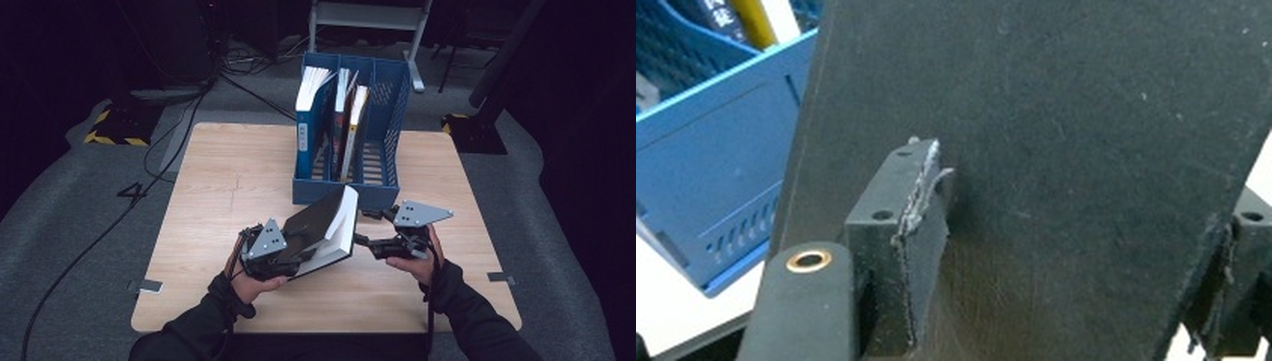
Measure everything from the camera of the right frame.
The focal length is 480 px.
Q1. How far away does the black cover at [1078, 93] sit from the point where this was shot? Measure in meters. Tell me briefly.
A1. 0.09 metres from the camera.

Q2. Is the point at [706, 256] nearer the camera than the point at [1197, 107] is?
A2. Nope.

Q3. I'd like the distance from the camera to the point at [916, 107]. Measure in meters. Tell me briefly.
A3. The depth is 0.12 metres.

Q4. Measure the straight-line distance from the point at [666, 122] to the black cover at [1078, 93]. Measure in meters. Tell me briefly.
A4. Looks like 0.18 metres.

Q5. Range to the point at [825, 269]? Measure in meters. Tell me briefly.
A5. 0.07 metres.

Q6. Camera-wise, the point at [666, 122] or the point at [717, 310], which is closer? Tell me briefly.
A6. Going with the point at [666, 122].

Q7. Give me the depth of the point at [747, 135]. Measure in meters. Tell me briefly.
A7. 0.24 metres, roughly.

